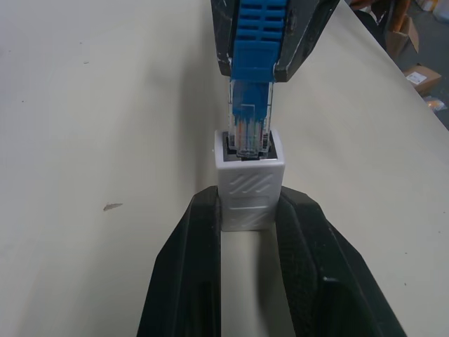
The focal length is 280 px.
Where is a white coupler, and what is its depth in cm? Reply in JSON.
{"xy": [246, 190], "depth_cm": 8.5}
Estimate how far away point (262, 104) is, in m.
0.076
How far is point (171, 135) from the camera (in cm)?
13.5
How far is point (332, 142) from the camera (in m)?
0.136
